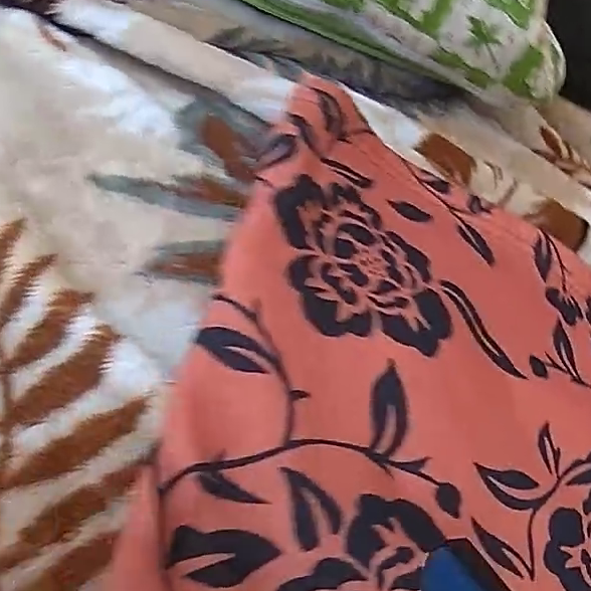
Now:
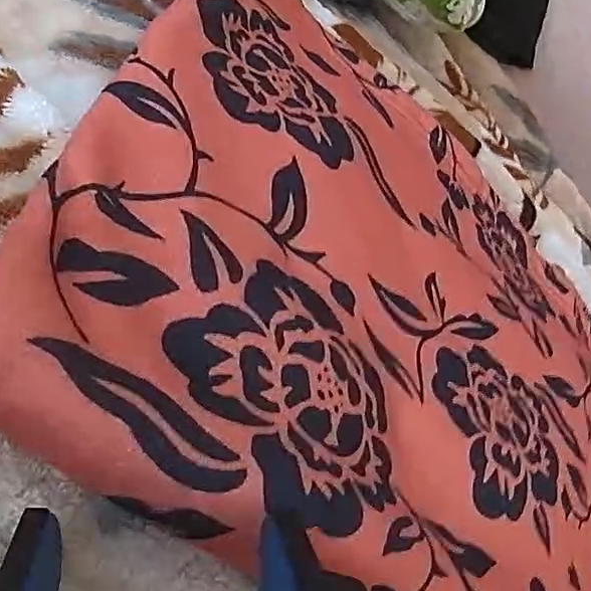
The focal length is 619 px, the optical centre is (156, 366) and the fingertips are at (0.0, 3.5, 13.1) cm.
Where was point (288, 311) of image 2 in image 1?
[389, 546]
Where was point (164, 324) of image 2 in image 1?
out of view
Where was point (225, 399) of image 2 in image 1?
out of view
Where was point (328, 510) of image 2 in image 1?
out of view
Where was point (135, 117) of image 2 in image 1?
[227, 371]
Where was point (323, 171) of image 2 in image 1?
[421, 363]
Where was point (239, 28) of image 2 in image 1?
[321, 213]
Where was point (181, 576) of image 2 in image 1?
out of view
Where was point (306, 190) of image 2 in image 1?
[405, 394]
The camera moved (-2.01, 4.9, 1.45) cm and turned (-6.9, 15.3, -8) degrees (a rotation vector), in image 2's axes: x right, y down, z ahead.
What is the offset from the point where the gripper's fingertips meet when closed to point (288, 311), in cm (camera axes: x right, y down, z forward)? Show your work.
Same point in image 1: (389, 546)
Lens distortion: too large to triangulate
Estimated depth ≈ 16.0 cm
Right of the camera = (x − centre x) × depth / focal length = (288 − 156) × 16.0 / 619 = 3.4 cm
Down from the camera = (y − centre y) × depth / focal length = (311 − 366) × 16.0 / 619 = -1.4 cm
Offset = (right, down, depth) − fingertips = (3.4, -1.4, 16.0) − (0.0, 3.5, 13.1) = (3.4, -4.9, 2.9) cm
Between the fingers? no
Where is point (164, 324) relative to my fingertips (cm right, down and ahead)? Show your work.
Same point in image 1: out of view, so can't triangulate
Estimated depth ≈ 13.9 cm
Right of the camera = (x − centre x) × depth / focal length = (164 − 156) × 13.9 / 619 = 0.2 cm
Down from the camera = (y − centre y) × depth / focal length = (324 − 366) × 13.9 / 619 = -0.9 cm
Offset = (right, down, depth) − fingertips = (0.2, -0.9, 13.9) − (0.0, 3.5, 13.1) = (0.2, -4.4, 0.8) cm
Between the fingers? no
